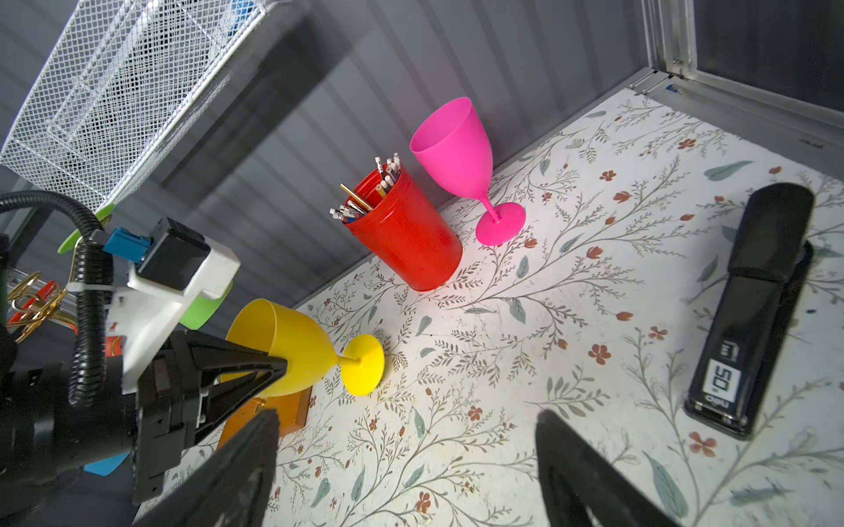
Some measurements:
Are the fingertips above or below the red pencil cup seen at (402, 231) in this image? In the image, the fingertips are below the red pencil cup seen at (402, 231).
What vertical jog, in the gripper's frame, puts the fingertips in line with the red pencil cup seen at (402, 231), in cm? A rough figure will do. The gripper should go 5 centimeters down.
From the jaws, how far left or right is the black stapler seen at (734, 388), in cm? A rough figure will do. Best guess: 20 centimeters to the right.
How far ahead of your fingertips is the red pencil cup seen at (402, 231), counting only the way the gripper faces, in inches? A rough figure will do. Around 11 inches forward.
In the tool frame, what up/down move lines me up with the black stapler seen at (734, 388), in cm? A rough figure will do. It's 6 centimeters down.
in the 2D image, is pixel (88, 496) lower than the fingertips Yes.
